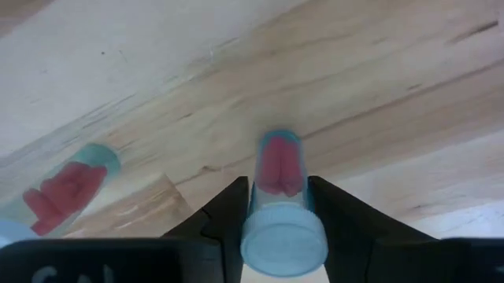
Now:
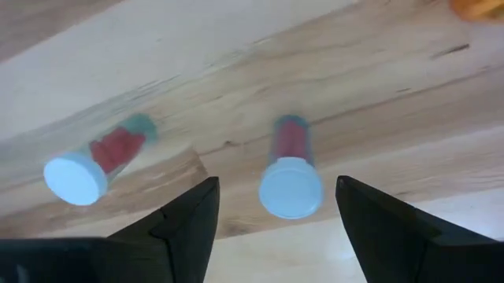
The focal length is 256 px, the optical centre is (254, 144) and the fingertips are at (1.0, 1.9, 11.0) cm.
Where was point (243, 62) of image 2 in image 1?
[212, 70]
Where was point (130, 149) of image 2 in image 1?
[87, 189]
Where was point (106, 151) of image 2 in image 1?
[48, 201]
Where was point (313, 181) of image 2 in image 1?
[311, 234]
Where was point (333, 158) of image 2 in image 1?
[331, 174]
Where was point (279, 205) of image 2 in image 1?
[272, 265]
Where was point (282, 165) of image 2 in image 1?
[271, 216]
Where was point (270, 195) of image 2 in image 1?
[256, 254]
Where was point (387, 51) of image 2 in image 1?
[392, 39]
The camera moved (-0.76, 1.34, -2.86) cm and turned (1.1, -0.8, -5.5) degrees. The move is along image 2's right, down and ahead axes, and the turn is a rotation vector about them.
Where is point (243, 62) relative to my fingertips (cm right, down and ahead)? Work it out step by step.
Same point in image 1: (212, 70)
Lens distortion: small
Without the rotation = (212, 70) rotated by (-1.1, 0.8, 5.5) degrees = (223, 72)
Parallax in x = 223 − 243 = -20 px
Pixels from centre = 223 − 254 = -31 px
Depth = (focal length × move right − pixels from centre × move ahead) ÷ parallax = (256 × (-0.76) − (-31) × (-2.86)) ÷ (-20) = (-194.56 − 88.66) ÷ (-20) = -283.22 ÷ (-20) = 14.2 cm
Right of the camera = (x − centre x) × depth ÷ focal length = (243 − 254) × 14.2 ÷ 256 = -0.6 cm
Down from the camera = (y − centre y) × depth ÷ focal length = (62 − 144) × 14.2 ÷ 256 = -4.5 cm
Offset = (right, down, depth) − fingertips = (-0.6, -4.5, 14.2) − (1.0, 1.9, 11.0) = (-1.6, -6.4, 3.2) cm
Would closing now pinch that exact spot? no
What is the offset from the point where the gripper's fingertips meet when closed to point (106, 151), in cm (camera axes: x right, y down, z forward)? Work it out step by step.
Same point in image 1: (48, 201)
Lens distortion: small
Without the rotation = (48, 201) rotated by (-1.1, 0.8, 5.5) degrees = (48, 186)
Parallax in x = 48 − 106 = -58 px
Pixels from centre = 48 − 254 = -206 px
Depth = (focal length × move right − pixels from centre × move ahead) ÷ parallax = (256 × (-0.76) − (-206) × (-2.86)) ÷ (-58) = (-194.56 − 589.16) ÷ (-58) = -783.72 ÷ (-58) = 13.5 cm
Right of the camera = (x − centre x) × depth ÷ focal length = (106 − 254) × 13.5 ÷ 256 = -7.8 cm
Down from the camera = (y − centre y) × depth ÷ focal length = (151 − 144) × 13.5 ÷ 256 = 0.4 cm
Offset = (right, down, depth) − fingertips = (-7.8, 0.4, 13.5) − (1.0, 1.9, 11.0) = (-8.8, -1.5, 2.5) cm
Would closing now pinch that exact spot? no
